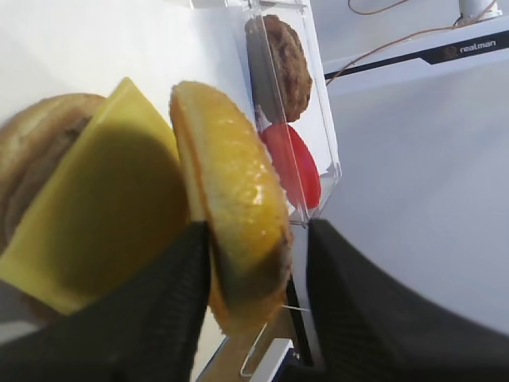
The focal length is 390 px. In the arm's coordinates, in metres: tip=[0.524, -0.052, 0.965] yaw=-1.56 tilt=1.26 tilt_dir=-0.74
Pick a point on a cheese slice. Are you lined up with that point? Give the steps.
Cheese slice: at (110, 208)
Going straight down, the gripper lands at: (258, 263)
Gap right in the image: about -0.008 m
Gap up in the image: about 0.024 m
Image right, in the arm's axes = (cos(yaw), sin(yaw)) = (cos(-1.56), sin(-1.56)) = (0.011, -1.000)
Image up, in the arm's axes = (-sin(yaw), cos(yaw)) = (1.000, 0.011)
Move = gap right * image right + gap up * image up = -0.008 * (0.011, -1.000) + 0.024 * (1.000, 0.011) = (0.024, 0.008) m
New position = tip + move = (0.524, -0.052) + (0.024, 0.008) = (0.548, -0.044) m
Length of the move = sqrt(0.024^2 + 0.008^2) = 0.025 m
Lined up (within 0.02 m)? 0.025 >= 0.02, so no
